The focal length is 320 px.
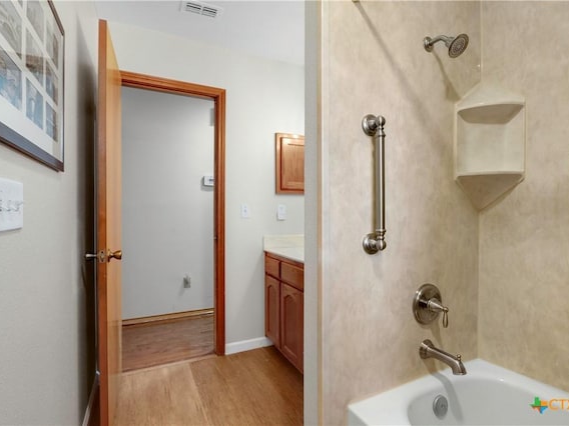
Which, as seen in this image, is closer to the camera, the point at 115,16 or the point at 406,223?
the point at 406,223

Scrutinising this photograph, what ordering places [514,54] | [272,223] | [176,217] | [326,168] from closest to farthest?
1. [326,168]
2. [514,54]
3. [272,223]
4. [176,217]

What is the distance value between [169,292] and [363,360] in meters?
2.88

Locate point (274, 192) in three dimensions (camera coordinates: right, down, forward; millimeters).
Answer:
(-80, -179, 2837)

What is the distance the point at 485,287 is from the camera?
4.92 feet

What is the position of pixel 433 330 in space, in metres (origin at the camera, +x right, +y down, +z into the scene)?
(0.63, 0.50, 1.36)

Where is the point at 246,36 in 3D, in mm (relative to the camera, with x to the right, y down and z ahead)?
(-281, -1336, 2464)

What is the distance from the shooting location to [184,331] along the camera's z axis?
319 centimetres

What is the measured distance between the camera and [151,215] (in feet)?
11.5

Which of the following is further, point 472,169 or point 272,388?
point 272,388

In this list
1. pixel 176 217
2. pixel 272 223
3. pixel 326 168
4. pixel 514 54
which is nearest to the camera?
pixel 326 168

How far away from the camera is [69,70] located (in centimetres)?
149

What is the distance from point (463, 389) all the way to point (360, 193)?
3.16ft

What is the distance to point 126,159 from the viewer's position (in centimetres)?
341

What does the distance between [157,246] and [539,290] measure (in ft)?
10.8

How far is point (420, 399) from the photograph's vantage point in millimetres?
1220

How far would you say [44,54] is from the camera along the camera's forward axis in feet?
3.60

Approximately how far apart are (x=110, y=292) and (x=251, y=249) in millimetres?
1251

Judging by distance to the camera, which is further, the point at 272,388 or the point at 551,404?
the point at 272,388

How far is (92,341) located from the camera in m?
1.99

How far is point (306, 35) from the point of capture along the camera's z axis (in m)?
1.17

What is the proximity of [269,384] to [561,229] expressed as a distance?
1846 mm

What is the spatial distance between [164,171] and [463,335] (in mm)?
3142
